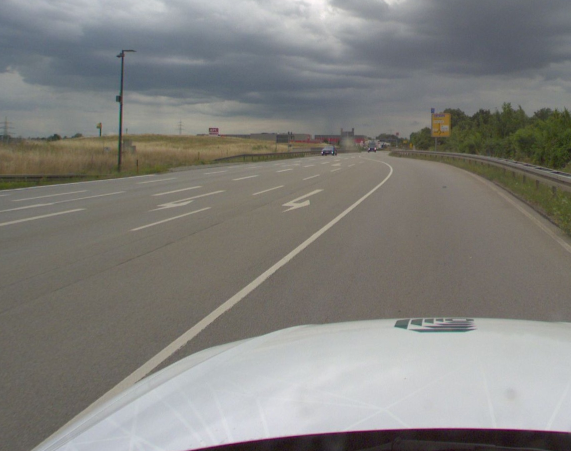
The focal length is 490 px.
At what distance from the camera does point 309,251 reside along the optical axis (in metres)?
7.24

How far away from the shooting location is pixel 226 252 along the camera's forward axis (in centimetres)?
754

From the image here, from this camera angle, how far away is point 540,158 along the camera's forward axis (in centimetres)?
2535

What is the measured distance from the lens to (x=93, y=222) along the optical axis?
11.7 meters

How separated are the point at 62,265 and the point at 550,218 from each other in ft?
25.3

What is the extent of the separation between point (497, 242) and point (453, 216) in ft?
8.33

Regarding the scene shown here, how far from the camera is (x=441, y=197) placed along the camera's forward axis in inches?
497

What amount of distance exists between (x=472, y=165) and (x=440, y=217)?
17.9 metres

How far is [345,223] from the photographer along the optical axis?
9.46m

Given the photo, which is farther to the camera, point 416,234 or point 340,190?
point 340,190

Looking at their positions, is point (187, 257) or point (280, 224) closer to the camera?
point (187, 257)

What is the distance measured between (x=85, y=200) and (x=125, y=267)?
33.6 ft

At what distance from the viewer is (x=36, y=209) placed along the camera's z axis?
48.9 ft

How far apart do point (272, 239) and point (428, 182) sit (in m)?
10.6

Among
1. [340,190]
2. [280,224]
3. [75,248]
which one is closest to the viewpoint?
[75,248]

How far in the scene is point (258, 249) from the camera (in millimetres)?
7508

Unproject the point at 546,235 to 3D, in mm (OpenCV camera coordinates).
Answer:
(3993, 252, 6914)

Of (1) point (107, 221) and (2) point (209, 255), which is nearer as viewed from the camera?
(2) point (209, 255)

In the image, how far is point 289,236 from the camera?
27.7 ft

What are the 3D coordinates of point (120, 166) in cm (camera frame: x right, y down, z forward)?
(-972, -389, 3448)

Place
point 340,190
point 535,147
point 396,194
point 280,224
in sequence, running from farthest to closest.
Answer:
point 535,147, point 340,190, point 396,194, point 280,224

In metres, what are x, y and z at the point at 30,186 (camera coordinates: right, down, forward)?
(-9.95, -1.86, 23.90)

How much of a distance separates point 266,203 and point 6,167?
21.0m
